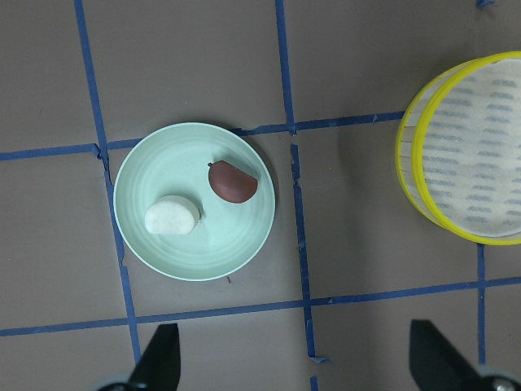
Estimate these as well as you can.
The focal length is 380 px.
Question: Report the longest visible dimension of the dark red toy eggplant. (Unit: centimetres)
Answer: Approximately 6.1cm

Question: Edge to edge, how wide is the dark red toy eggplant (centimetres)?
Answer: Approximately 4.0cm

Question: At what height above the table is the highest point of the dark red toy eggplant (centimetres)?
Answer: Approximately 4.6cm

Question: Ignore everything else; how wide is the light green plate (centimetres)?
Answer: Approximately 20.0cm

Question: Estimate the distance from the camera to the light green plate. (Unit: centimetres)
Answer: Approximately 48.2cm

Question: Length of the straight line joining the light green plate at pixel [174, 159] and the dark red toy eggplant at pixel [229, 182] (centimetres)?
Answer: Approximately 8.7cm

